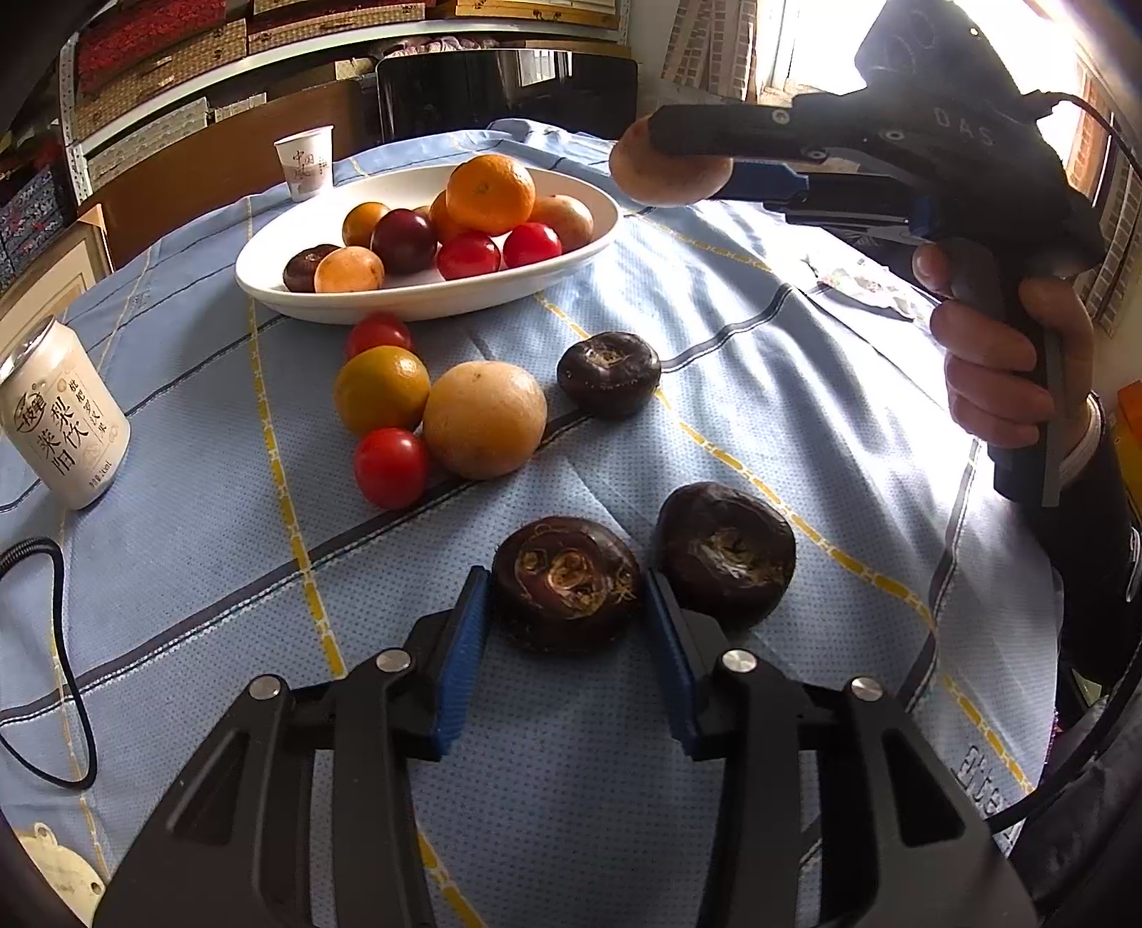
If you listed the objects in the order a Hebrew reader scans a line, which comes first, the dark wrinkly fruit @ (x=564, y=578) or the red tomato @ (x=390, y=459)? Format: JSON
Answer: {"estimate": "the dark wrinkly fruit"}
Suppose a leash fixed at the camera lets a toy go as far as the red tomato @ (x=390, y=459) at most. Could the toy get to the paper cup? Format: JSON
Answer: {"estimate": "no"}
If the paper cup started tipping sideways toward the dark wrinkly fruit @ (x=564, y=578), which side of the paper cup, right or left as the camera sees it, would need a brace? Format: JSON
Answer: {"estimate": "right"}
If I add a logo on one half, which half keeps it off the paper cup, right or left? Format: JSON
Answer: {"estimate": "right"}
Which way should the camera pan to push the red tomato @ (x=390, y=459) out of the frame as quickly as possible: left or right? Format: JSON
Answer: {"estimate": "right"}
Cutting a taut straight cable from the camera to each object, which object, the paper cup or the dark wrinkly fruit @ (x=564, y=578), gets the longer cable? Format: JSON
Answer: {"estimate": "the paper cup"}
